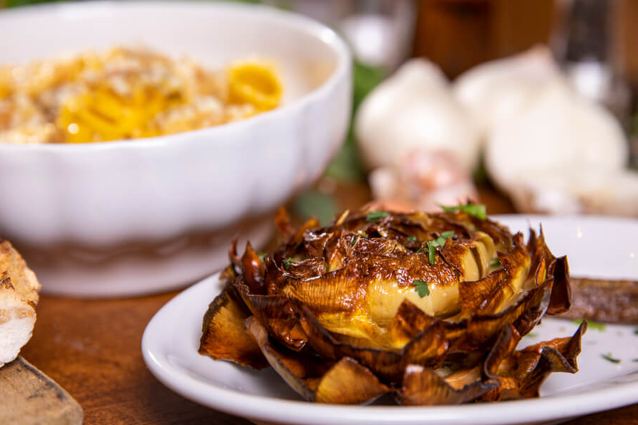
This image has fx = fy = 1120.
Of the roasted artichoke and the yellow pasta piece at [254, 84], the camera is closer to the roasted artichoke.
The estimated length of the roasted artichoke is 4.1 inches.
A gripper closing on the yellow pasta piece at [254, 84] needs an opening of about 0.9 inches.
